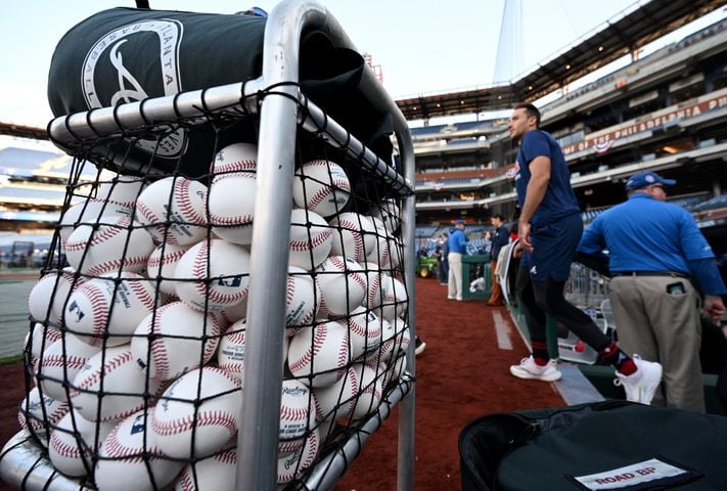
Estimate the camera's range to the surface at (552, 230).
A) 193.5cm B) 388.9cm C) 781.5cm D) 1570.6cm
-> A) 193.5cm
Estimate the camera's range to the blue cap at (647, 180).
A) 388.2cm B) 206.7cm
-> B) 206.7cm
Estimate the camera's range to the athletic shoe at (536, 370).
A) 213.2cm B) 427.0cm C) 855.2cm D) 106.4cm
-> A) 213.2cm
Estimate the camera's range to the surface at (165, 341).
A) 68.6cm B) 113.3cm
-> A) 68.6cm
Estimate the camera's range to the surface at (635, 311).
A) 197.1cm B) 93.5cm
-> A) 197.1cm
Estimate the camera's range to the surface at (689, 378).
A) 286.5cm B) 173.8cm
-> B) 173.8cm
